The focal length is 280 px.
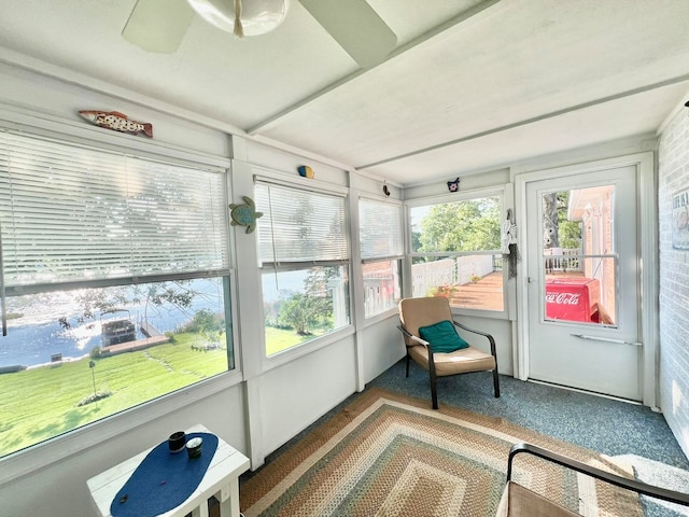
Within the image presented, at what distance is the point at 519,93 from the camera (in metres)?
1.56

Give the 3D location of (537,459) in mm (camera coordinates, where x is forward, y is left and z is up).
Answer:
(1838, -1289, -1339)

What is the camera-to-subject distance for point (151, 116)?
1532mm

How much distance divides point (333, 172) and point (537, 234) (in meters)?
2.20

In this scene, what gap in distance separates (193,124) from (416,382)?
9.96 feet

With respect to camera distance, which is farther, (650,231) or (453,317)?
(453,317)

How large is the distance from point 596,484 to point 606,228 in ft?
6.75

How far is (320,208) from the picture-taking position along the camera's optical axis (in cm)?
253

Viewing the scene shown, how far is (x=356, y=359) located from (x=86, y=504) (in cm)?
206

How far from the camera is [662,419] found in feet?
7.07

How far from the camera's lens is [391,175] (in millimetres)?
3219

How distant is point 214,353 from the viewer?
5.91 ft

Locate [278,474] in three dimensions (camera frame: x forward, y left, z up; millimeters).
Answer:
(1818, 437, -1425)

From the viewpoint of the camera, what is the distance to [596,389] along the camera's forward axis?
2.59 meters

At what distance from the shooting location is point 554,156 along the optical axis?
2.67m

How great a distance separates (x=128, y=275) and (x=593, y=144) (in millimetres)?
3685

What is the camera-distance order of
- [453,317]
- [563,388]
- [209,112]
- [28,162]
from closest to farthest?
[28,162]
[209,112]
[563,388]
[453,317]

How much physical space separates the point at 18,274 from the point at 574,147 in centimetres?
385

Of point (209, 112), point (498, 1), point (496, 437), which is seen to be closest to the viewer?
point (498, 1)

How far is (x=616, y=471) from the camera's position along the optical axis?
1.71m

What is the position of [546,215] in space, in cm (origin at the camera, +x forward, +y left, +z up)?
(282, -206, 43)

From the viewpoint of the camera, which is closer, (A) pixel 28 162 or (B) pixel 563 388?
(A) pixel 28 162

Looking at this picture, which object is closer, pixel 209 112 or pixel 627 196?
pixel 209 112
